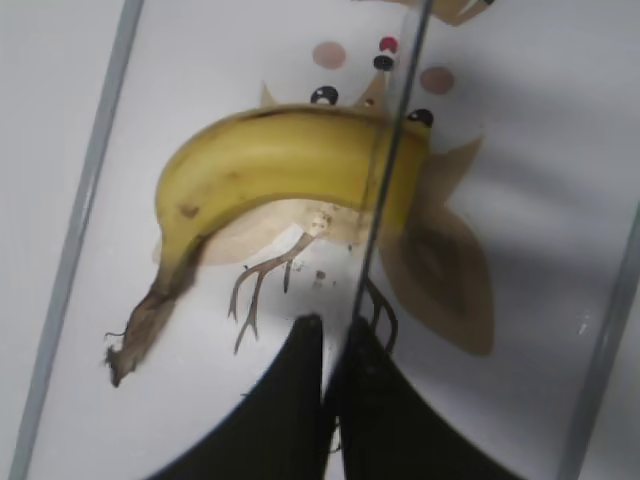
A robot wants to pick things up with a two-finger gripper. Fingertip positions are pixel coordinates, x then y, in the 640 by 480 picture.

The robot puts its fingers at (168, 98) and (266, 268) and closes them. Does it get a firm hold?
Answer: Yes

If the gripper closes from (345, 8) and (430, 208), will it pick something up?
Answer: No

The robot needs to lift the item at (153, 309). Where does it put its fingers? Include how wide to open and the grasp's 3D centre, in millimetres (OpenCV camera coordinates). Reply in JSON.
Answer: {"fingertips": [[203, 108], [264, 238]], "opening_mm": 56, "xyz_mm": [-35, -20, 193]}

